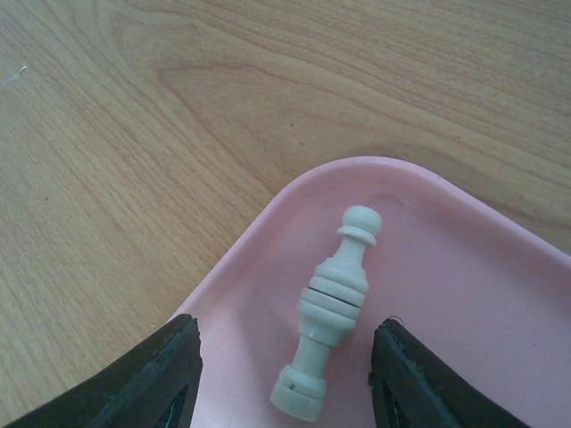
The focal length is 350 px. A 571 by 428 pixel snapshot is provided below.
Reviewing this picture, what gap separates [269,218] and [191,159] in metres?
0.051

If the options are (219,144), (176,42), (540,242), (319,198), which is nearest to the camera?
(540,242)

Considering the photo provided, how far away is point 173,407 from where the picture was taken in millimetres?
80

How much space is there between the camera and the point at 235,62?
0.150 meters

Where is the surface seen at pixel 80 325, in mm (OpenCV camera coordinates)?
(-78, 43, 131)

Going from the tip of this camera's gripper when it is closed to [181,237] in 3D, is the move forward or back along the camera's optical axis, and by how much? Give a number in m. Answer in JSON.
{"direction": "forward", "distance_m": 0.035}

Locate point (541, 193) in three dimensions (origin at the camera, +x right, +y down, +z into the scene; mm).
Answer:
(75, -6, 101)

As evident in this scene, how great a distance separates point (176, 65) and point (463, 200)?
135 millimetres

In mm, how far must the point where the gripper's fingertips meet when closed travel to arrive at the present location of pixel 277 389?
14

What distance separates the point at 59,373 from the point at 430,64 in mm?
176

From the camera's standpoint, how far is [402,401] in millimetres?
71

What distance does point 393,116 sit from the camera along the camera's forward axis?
0.399 ft

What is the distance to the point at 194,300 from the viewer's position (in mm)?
106

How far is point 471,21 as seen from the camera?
12.4 cm

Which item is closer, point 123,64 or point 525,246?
point 525,246

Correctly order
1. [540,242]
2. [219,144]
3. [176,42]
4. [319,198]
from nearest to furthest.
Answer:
[540,242] < [319,198] < [219,144] < [176,42]

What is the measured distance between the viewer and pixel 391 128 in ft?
0.395

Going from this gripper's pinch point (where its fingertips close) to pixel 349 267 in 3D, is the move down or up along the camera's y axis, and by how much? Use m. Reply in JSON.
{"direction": "up", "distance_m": 0.018}

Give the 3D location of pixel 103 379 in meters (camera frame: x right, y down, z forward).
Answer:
(-0.031, 0.029, 0.059)

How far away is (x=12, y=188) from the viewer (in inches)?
6.52

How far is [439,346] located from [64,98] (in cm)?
19.7

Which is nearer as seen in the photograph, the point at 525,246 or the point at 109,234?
the point at 525,246

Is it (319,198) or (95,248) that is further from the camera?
(95,248)

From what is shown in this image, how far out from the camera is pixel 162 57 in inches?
6.44

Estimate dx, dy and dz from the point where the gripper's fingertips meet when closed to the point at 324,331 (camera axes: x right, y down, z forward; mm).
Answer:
(9, -2, -2)

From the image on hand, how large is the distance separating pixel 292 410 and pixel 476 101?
11.1 centimetres

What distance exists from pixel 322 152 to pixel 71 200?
0.112 metres
